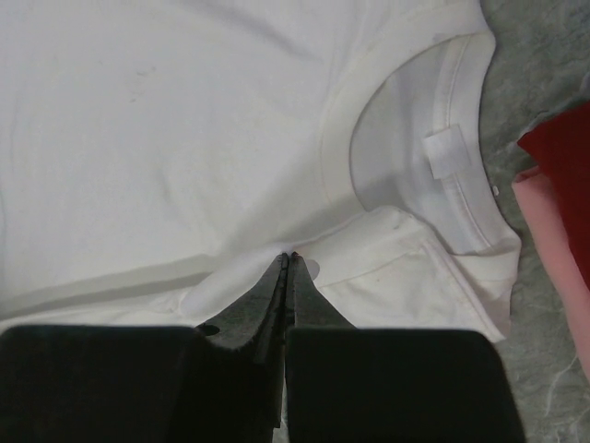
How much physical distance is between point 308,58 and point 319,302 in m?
0.22

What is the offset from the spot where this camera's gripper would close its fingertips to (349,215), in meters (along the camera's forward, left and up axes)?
(0.141, -0.043, 0.022)

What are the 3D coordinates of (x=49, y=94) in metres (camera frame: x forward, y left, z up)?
(0.327, 0.232, 0.114)

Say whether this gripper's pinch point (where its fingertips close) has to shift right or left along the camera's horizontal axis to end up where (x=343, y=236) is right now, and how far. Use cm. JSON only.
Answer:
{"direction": "right", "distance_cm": 3.7}

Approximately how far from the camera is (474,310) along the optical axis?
283 millimetres

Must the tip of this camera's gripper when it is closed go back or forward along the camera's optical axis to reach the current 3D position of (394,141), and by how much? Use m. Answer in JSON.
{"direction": "forward", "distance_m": 0.115}

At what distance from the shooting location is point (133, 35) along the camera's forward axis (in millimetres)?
289

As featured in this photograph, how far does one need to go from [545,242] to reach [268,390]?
0.25 metres

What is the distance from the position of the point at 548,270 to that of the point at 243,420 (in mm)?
264

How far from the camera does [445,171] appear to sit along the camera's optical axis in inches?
10.26

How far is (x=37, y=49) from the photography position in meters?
0.32

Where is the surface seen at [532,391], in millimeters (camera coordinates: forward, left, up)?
(299, -192, -144)

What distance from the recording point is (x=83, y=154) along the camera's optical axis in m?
0.34

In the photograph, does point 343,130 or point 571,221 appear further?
point 343,130

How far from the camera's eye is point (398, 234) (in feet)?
0.90

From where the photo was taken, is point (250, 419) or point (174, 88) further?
point (174, 88)

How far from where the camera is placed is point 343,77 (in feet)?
0.85

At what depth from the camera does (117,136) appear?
32.2 centimetres

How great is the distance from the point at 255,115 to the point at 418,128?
123 millimetres

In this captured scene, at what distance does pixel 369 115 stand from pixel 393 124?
1.8cm

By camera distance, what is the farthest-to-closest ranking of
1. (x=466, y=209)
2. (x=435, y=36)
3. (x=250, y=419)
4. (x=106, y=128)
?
1. (x=106, y=128)
2. (x=466, y=209)
3. (x=435, y=36)
4. (x=250, y=419)

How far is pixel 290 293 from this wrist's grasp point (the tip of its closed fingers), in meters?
0.05

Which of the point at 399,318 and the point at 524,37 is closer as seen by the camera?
the point at 524,37

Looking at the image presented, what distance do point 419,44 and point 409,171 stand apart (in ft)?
0.28

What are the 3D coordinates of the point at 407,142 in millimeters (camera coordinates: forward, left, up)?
(262, -76, 56)

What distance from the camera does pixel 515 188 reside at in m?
0.24

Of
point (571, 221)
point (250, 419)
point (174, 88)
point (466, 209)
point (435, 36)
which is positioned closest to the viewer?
point (250, 419)
